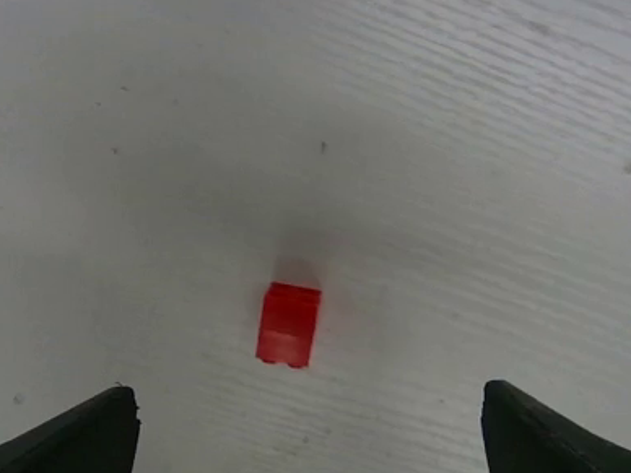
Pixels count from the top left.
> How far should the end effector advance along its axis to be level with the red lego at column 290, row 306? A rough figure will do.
4 centimetres
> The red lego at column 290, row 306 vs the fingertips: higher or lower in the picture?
higher
